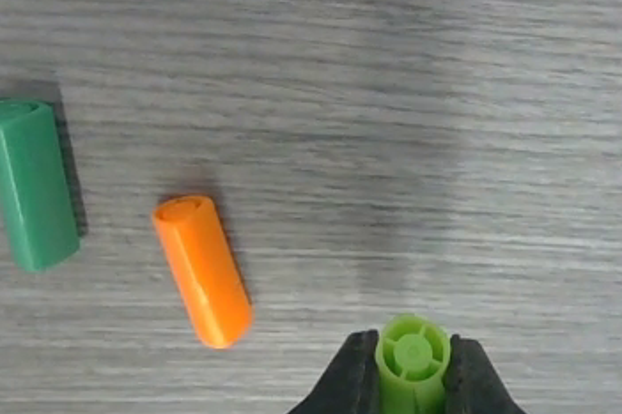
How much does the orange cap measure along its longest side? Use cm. Roughly 3.2 cm.
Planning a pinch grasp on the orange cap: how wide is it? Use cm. Roughly 1.2 cm.
